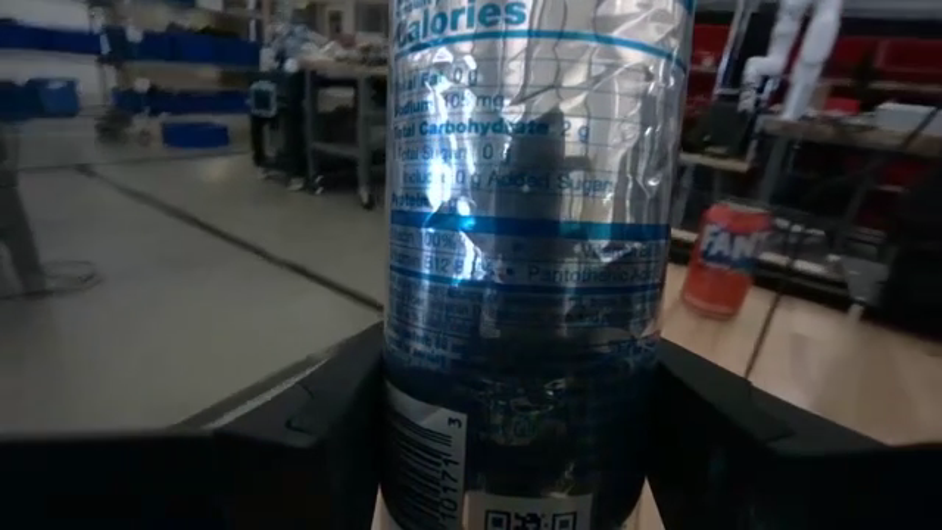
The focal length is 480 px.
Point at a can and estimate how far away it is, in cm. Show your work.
Position in the image: (733, 227)
Endpoints: (706, 314), (742, 204)
Apparent size = √((742 - 706)² + (314 - 204)²) = 116 px
Real size ≈ 12.3 cm
Distance = focal length · real size / apparent size = 480 · 12.3 / 116 = 50.9 cm
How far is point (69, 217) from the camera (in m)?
2.76
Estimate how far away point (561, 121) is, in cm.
6.4
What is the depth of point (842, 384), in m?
0.42
